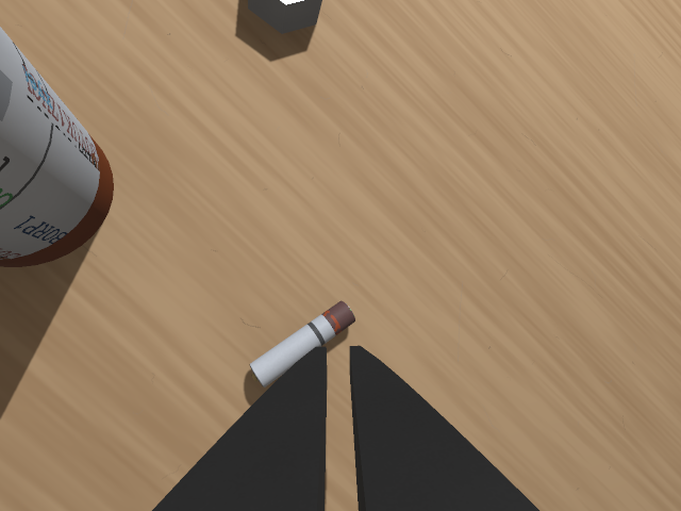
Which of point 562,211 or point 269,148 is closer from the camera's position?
point 269,148

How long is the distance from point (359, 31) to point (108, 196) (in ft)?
0.456

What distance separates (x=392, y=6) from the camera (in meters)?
0.190

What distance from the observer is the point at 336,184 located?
6.52 inches

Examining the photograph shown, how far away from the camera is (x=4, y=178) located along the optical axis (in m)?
0.084

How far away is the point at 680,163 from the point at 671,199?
27mm

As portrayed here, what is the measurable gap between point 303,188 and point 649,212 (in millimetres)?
204

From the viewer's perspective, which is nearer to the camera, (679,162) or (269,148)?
(269,148)

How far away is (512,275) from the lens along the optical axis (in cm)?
18.2

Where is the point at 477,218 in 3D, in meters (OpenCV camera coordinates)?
(0.068, -0.018, 0.182)

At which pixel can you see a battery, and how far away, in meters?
[301, 343], 0.140 meters

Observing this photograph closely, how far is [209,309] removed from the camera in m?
0.143

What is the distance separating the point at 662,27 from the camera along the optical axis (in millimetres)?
245

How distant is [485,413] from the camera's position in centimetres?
16.6

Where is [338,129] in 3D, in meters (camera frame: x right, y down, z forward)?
(-0.001, -0.059, 0.170)

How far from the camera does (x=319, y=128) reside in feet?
0.551

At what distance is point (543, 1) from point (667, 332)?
0.205 metres

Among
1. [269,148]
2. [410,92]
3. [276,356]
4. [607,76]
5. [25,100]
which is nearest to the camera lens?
[25,100]
